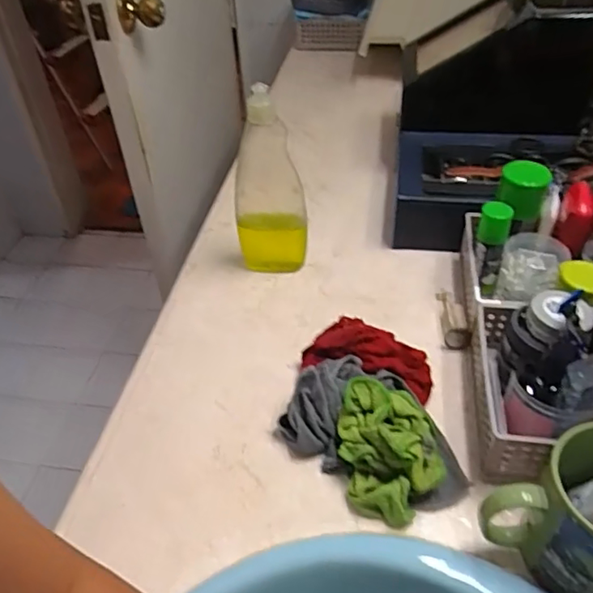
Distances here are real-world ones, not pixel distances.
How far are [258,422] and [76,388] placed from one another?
1.385 metres

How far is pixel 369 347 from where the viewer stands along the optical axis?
58.0 cm

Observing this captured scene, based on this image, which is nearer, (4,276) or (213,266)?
(213,266)

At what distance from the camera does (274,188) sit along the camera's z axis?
2.299ft

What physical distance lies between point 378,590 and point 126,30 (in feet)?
3.151

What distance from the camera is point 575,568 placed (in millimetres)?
400

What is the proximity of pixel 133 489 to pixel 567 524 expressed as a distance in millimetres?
371

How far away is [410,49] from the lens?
1008 mm

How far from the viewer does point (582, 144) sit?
0.796 m

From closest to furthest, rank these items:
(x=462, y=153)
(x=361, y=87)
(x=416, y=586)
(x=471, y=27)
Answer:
(x=416, y=586) → (x=462, y=153) → (x=471, y=27) → (x=361, y=87)

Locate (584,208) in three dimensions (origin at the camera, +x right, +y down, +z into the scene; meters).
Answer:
(0.317, -0.097, 0.617)

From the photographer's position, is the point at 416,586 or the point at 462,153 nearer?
the point at 416,586

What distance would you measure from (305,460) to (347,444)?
50 millimetres

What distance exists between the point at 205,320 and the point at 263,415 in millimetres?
167

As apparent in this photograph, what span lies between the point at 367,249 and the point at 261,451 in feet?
1.157

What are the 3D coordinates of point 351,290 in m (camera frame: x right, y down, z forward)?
(0.070, -0.008, 0.712)

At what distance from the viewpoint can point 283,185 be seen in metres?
0.696

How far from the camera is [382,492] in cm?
47.8

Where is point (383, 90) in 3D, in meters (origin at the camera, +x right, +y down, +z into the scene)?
(0.196, -0.464, 1.263)

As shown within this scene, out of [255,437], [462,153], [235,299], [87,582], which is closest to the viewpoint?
[87,582]

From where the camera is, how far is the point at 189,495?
1.710 feet

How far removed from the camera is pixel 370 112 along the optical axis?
1.194m

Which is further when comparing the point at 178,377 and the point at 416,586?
the point at 178,377
